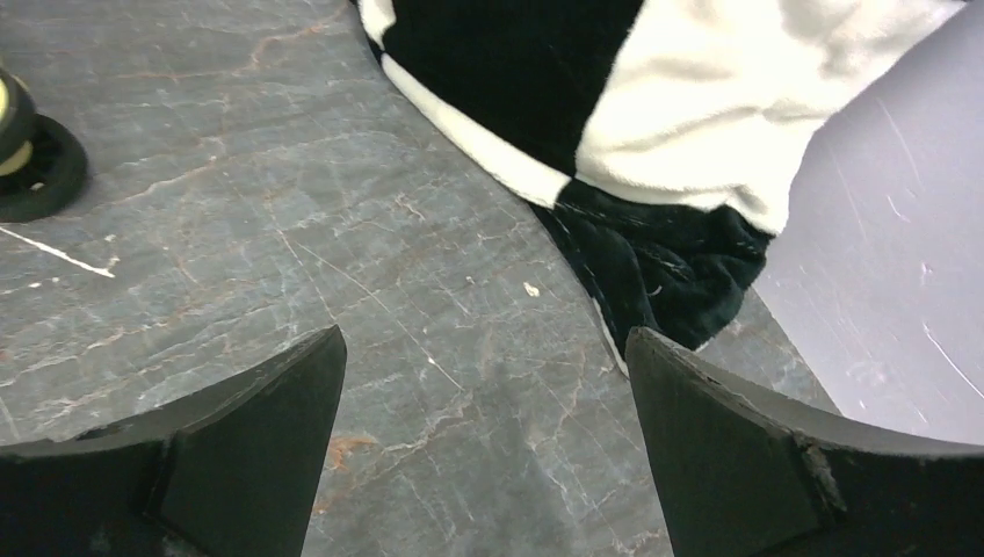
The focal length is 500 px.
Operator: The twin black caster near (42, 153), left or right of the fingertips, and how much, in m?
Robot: left 0.21 meters
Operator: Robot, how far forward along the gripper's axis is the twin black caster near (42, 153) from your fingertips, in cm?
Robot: about 11 centimeters
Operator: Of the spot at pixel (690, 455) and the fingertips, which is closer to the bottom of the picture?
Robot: the spot at pixel (690, 455)
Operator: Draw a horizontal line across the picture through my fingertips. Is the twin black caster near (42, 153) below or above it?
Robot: above
